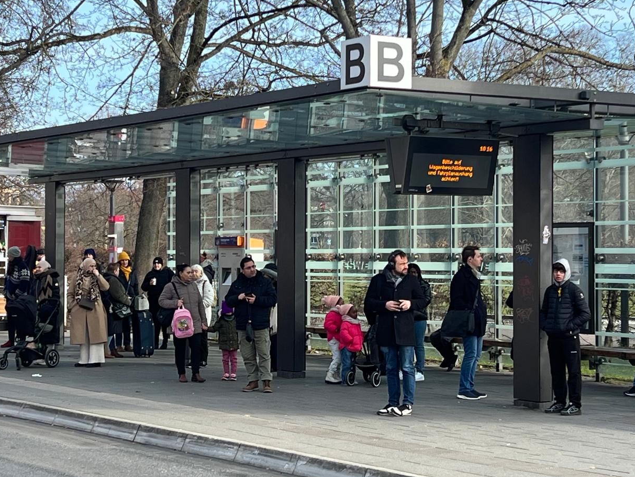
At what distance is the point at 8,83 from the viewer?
85.0 ft

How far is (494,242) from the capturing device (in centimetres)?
1677

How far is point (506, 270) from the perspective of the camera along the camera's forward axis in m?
16.6

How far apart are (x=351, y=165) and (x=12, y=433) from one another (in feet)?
29.3

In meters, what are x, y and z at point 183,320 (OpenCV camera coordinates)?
(-1.79, 1.09, 15.10)

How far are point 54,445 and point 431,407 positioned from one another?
14.2 ft

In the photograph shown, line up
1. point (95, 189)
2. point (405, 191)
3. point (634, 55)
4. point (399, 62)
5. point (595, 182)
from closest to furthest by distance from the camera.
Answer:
point (399, 62) < point (405, 191) < point (595, 182) < point (634, 55) < point (95, 189)

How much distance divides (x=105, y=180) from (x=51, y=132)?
435 centimetres

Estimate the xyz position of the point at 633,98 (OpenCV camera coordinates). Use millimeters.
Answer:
(3270, -1451, 11810)

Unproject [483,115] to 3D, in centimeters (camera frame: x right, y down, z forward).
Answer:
(175, -130, 1195)

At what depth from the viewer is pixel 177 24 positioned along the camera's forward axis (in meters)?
24.0

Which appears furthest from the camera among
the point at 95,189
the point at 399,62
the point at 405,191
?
the point at 95,189

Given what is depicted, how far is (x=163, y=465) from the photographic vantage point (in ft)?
31.1

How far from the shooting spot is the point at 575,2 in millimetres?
23262

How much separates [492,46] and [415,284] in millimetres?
15189

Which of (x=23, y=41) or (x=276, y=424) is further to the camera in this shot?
(x=23, y=41)

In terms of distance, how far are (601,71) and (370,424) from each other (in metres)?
17.3

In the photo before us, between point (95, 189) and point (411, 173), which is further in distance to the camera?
point (95, 189)

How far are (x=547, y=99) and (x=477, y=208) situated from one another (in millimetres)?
6176

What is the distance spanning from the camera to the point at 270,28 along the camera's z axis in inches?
958

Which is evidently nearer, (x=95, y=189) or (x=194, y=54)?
(x=194, y=54)

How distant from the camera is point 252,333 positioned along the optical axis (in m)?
13.8

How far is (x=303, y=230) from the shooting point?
15218 millimetres
